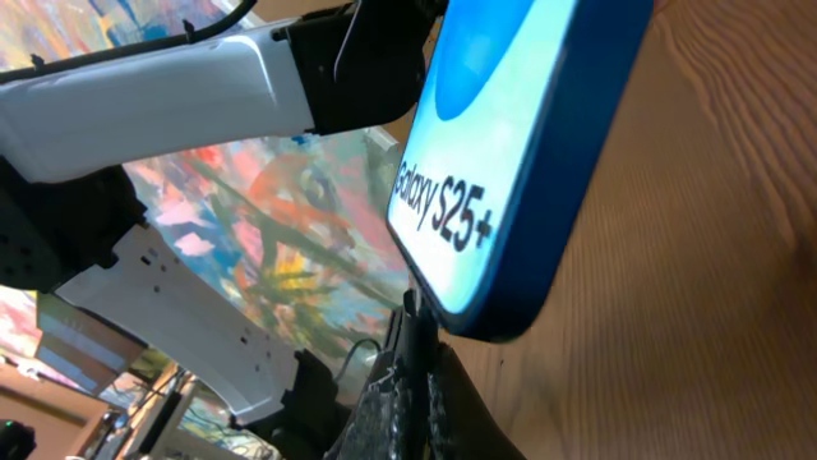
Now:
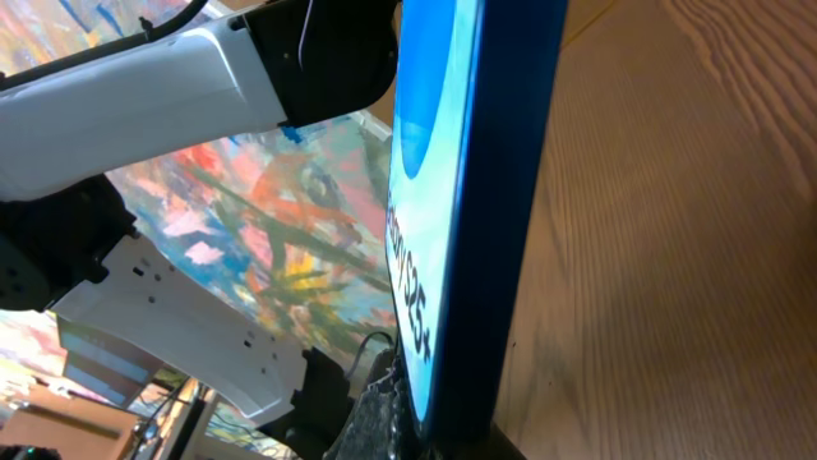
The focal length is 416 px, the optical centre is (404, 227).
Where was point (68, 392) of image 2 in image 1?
[37, 375]
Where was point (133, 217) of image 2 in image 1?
[144, 208]
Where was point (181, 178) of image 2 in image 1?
[180, 168]
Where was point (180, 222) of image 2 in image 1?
[174, 212]
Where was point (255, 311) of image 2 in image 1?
[241, 306]
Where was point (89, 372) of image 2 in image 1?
[63, 356]
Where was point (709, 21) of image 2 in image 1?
[710, 67]
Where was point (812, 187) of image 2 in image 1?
[796, 235]
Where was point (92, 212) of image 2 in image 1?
[103, 200]
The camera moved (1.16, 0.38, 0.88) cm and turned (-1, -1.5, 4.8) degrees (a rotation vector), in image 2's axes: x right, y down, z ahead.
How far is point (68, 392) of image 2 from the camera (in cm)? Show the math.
Match in image 1: (37, 375)
Lens distortion: small
Without the rotation = (37, 375) rotated by (1, 1.5, -4.8) degrees = (71, 393)
Disparity in x = 71 - 68 = 3 px, too small to triangulate
Estimated depth ≈ 205.5 cm
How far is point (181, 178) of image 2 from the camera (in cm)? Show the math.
Match in image 1: (180, 168)
Lens distortion: small
Without the rotation = (180, 168) rotated by (1, 1.5, -4.8) degrees = (189, 180)
Disparity in x = 189 - 181 = 8 px, too small to triangulate
Estimated depth ≈ 100.8 cm
